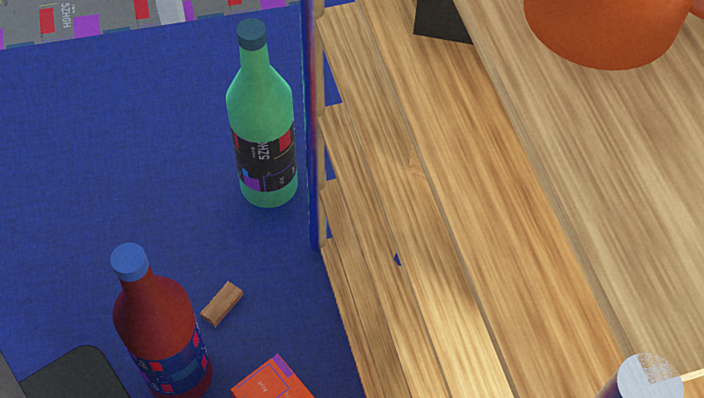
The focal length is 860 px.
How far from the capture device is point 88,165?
1151mm

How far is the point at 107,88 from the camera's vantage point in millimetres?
1218

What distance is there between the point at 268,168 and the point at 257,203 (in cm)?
8.9

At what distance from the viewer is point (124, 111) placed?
3.930 ft

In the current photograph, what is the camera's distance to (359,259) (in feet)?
3.021

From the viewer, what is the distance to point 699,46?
35.3cm

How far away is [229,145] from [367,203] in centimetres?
42.5

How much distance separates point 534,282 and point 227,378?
62.6 cm

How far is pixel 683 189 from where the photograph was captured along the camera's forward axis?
31.7cm

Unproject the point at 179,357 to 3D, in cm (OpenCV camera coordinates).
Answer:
(-17.5, 16.2, 87.4)

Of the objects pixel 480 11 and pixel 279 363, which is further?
pixel 279 363

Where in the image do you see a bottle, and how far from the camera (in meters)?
(158, 327), 0.816 meters

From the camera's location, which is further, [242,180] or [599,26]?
[242,180]

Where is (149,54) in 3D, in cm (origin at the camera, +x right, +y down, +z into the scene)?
(-29.5, -21.1, 125.1)

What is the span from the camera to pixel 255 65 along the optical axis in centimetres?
91.2

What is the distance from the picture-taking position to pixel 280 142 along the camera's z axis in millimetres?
1007

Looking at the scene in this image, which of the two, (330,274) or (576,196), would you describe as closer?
(576,196)

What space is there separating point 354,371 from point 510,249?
1.920 feet

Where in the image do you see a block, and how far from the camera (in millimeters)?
(222, 303), 1038 millimeters
